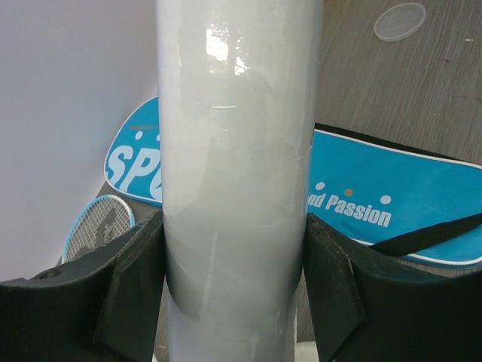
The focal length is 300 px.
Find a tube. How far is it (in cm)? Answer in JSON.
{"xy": [237, 167], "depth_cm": 9.8}
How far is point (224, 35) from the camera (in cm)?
8.8
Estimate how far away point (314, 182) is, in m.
0.363
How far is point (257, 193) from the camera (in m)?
0.101
